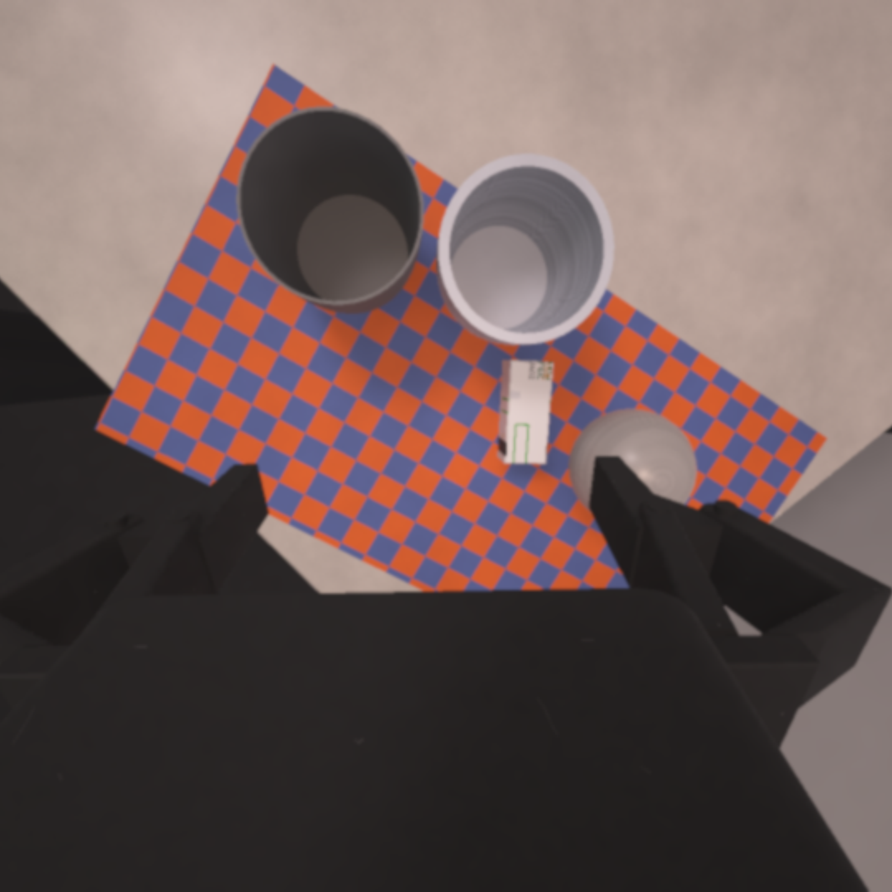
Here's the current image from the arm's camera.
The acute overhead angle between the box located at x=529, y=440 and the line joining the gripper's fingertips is 87°.
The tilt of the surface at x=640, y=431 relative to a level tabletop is 50°.
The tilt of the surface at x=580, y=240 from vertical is 3°.
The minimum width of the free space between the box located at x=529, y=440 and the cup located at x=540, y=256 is 10 millimetres.
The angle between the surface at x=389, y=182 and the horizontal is 86°.
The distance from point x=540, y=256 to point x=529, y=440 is 104 millimetres.
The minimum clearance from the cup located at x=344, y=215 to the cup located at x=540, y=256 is 7 millimetres.
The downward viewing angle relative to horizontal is 79°.
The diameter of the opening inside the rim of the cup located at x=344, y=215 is 70 millimetres.
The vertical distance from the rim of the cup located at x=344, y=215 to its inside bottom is 74 millimetres.
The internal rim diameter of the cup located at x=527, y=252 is 68 millimetres.
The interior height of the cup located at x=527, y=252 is 62 millimetres.
